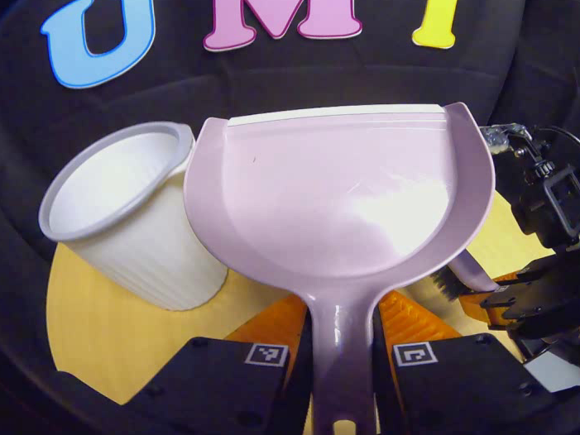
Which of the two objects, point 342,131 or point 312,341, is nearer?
point 312,341

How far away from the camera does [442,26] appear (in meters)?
0.394

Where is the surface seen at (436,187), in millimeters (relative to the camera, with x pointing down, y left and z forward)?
(-20, -89, 143)

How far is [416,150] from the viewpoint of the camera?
0.148m

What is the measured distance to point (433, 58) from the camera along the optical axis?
0.481m

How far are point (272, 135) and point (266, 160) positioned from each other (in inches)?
0.82

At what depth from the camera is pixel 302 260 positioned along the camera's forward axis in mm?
153

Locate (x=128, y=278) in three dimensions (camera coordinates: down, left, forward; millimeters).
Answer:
(75, 171, 234)

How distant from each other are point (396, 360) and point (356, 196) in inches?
4.38

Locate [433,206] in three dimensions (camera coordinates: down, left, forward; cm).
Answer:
(-0.6, -8.5, 14.2)

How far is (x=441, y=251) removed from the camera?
0.120m

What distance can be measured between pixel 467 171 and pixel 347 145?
79 millimetres

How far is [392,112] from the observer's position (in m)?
0.152

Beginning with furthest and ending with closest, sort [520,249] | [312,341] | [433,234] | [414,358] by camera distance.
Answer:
1. [520,249]
2. [433,234]
3. [312,341]
4. [414,358]

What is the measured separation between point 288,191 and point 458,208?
10.5 cm

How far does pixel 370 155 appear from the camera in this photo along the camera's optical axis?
15.5cm

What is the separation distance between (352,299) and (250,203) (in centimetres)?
9.2

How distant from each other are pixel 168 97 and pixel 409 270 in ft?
2.083

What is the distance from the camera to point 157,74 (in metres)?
0.463

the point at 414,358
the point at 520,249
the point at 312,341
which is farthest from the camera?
the point at 520,249

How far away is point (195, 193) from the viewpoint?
15.4 cm

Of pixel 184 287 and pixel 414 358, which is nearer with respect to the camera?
pixel 414 358

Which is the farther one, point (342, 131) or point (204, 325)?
point (204, 325)
